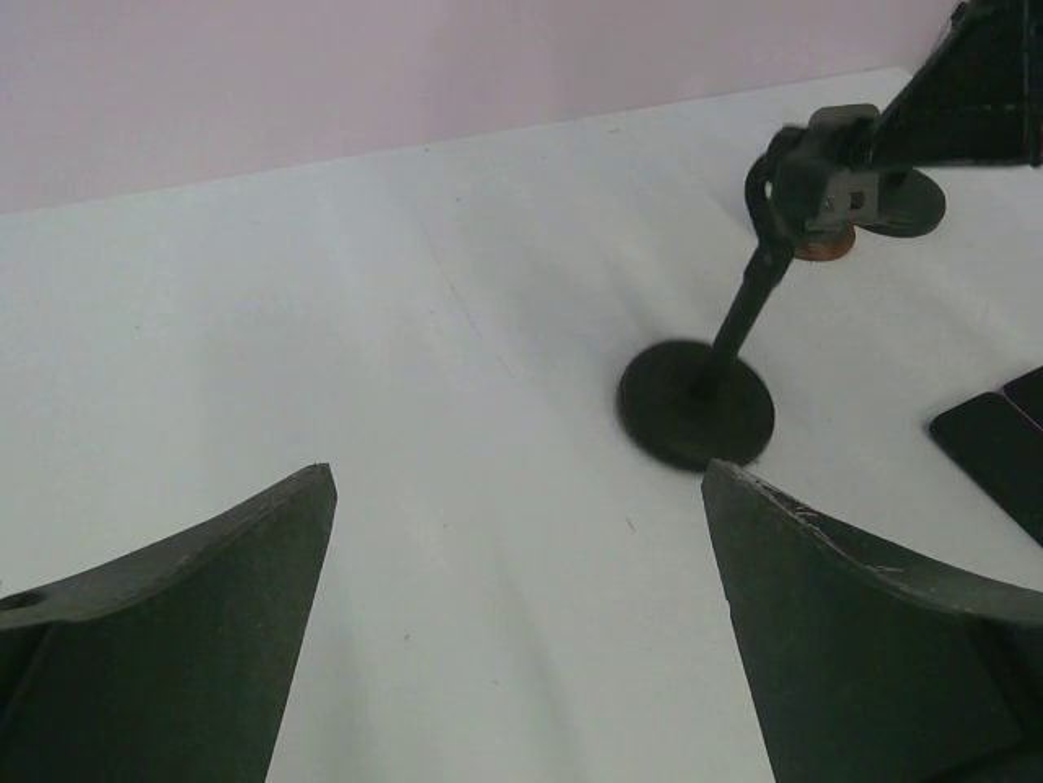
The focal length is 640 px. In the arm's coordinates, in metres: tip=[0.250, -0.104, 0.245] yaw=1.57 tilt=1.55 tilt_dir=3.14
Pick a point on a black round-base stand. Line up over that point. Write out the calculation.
Black round-base stand: pixel (690, 423)
Where the gripper would land: (511, 709)
Gap right in the picture ≈ 0.122 m
Gap up in the picture ≈ 0.180 m
Picture right, in the arm's axes = (cos(yaw), sin(yaw)) = (cos(1.57), sin(1.57)) = (0.001, 1.000)
Picture up, in the arm's axes = (-sin(yaw), cos(yaw)) = (-1.000, 0.001)
Move = gap right * picture right + gap up * picture up = 0.122 * (0.001, 1.000) + 0.180 * (-1.000, 0.001) = (-0.180, 0.122) m
Target = tip + move = (0.250, -0.104) + (-0.180, 0.122) = (0.070, 0.018) m
Distance to move = sqrt((-0.180)^2 + 0.122^2) = 0.217 m
Lined up already (within 0.02 m)? 0.217 >= 0.02, so no
